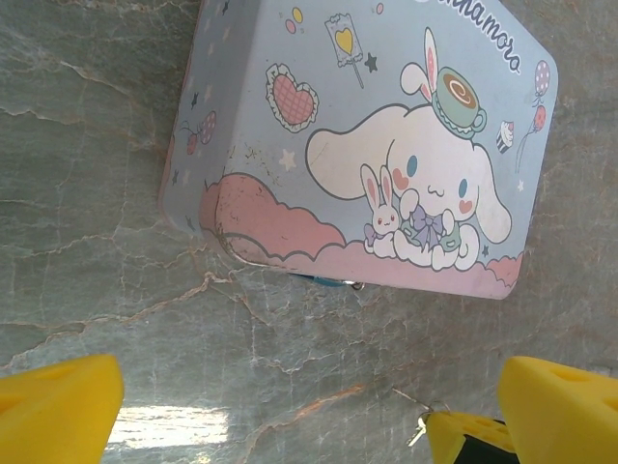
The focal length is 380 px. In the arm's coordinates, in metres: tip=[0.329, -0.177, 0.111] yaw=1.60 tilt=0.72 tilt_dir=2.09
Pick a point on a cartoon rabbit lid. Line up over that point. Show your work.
Cartoon rabbit lid: at (382, 166)
Going straight down, the gripper lands at: (177, 287)
Error right in the picture ≈ 0.051 m
Error up in the picture ≈ 0.052 m
Picture right, in the arm's axes = (cos(yaw), sin(yaw)) = (cos(1.60), sin(1.60)) = (-0.029, 1.000)
Picture up, in the arm's axes = (-sin(yaw), cos(yaw)) = (-1.000, -0.029)
Move = error right × picture right + error up × picture up = 0.051 × (-0.029, 1.000) + 0.052 × (-1.000, -0.029) = (-0.053, 0.049) m
New position = tip + move = (0.329, -0.177) + (-0.053, 0.049) = (0.276, -0.128) m
Length of the move = √((-0.053)² + 0.049²) = 0.072 m
Lined up already (within 0.02 m)? 0.072 ≥ 0.02, so no
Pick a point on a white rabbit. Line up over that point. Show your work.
White rabbit: at (442, 173)
Going straight down, the gripper lands at: (177, 287)
Error right in the picture ≈ 0.085 m
Error up in the picture ≈ 0.050 m
Picture right, in the arm's axes = (cos(yaw), sin(yaw)) = (cos(1.60), sin(1.60)) = (-0.029, 1.000)
Picture up, in the arm's axes = (-sin(yaw), cos(yaw)) = (-1.000, -0.029)
Move = error right × picture right + error up × picture up = 0.085 × (-0.029, 1.000) + 0.050 × (-1.000, -0.029) = (-0.052, 0.084) m
New position = tip + move = (0.329, -0.177) + (-0.052, 0.084) = (0.277, -0.093) m
Length of the move = √((-0.052)² + 0.084²) = 0.099 m
Lined up already (within 0.02 m)? 0.099 ≥ 0.02, so no
